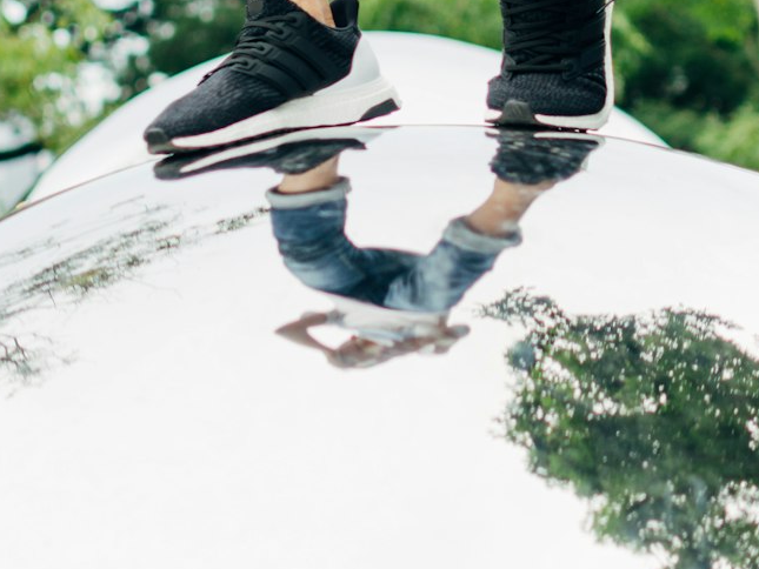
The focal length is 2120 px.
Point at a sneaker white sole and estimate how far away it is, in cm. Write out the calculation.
Position in the image: (299, 114)
Endpoints: (151, 152), (394, 92)
Apparent span = √((394 − 151)² + (152 − 92)²) = 250 px
Actual span ≈ 25.9 cm
Distance from the camera = focal length × actual span ÷ apparent span = 2120 × 25.9 ÷ 250 = 219.6 cm
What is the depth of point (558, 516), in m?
1.484
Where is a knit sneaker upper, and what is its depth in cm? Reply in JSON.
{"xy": [554, 31], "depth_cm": 227.1}
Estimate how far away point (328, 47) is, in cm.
222.4
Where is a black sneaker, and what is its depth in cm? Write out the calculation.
Position in the image: (279, 79)
Endpoints: (144, 131), (368, 44)
Apparent span = √((368 − 144)² + (131 − 44)²) = 240 px
Actual span ≈ 24.7 cm
Distance from the camera = focal length × actual span ÷ apparent span = 2120 × 24.7 ÷ 240 = 218.2 cm
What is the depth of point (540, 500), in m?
1.491
